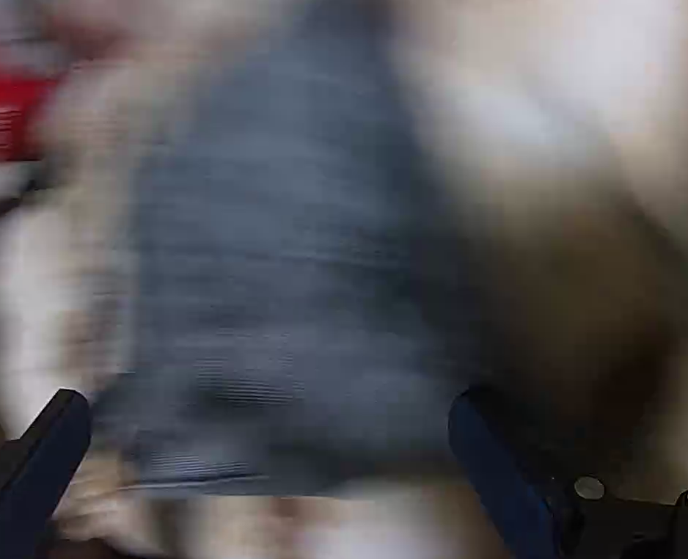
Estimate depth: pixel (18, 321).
about 63.2 centimetres

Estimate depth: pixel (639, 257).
about 10.0 centimetres

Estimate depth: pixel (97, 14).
about 55.7 centimetres

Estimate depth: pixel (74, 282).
about 49.0 centimetres

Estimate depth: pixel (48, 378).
about 57.9 centimetres

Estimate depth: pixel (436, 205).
about 14.6 centimetres

